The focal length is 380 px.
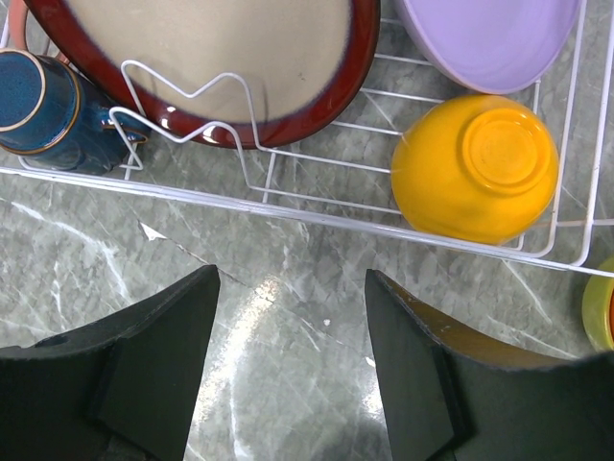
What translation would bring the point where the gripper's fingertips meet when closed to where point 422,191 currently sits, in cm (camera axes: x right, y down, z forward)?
(8.1, -4.4, 9.3)

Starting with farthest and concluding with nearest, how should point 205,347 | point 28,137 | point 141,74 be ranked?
point 141,74 → point 28,137 → point 205,347

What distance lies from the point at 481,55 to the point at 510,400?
0.265 metres

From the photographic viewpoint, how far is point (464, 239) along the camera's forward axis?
24.2 centimetres

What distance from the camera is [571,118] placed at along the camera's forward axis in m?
0.303

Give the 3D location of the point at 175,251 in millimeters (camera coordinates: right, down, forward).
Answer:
(-107, 15, 308)

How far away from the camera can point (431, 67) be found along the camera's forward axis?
0.310m

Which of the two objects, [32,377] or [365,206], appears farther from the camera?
[365,206]

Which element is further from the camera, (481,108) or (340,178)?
(340,178)

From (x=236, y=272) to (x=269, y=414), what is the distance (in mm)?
115

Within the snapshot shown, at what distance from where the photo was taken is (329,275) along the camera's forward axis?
0.988 ft

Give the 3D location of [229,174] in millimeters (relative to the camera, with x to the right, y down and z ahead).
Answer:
(-63, -48, 311)

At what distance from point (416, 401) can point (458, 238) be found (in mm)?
180

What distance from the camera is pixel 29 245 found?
0.314 metres

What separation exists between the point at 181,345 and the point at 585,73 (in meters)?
0.368

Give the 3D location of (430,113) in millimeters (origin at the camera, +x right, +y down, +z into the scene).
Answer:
(84, -80, 251)

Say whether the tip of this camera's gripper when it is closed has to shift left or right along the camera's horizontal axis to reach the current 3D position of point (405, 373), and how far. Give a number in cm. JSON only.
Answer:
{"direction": "right", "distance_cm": 3.1}

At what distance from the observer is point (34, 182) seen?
31.8cm

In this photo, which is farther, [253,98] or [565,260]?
[565,260]

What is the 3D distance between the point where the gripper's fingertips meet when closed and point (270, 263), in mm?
157

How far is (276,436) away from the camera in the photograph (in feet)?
0.963

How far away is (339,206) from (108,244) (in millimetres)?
194

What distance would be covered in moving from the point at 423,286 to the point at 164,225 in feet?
0.710

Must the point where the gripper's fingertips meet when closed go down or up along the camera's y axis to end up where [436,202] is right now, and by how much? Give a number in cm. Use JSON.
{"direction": "up", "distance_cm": 3.7}

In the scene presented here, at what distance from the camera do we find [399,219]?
302 mm

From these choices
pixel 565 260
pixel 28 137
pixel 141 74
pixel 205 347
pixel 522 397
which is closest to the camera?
pixel 522 397

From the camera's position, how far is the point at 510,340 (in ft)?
0.956
